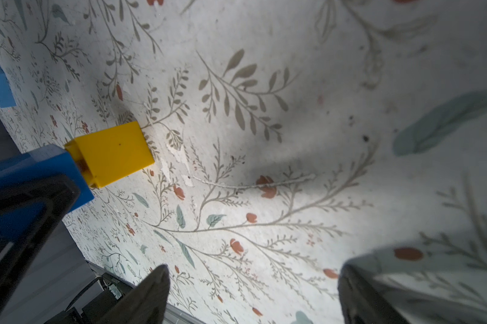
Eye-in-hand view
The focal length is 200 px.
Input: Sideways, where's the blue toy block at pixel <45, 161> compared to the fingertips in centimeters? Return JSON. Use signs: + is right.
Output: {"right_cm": -11.4}
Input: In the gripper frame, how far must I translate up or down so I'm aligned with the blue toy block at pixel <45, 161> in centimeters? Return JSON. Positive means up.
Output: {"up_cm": 3.8}
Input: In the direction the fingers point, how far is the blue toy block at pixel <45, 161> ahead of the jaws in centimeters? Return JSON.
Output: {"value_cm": 3.4}
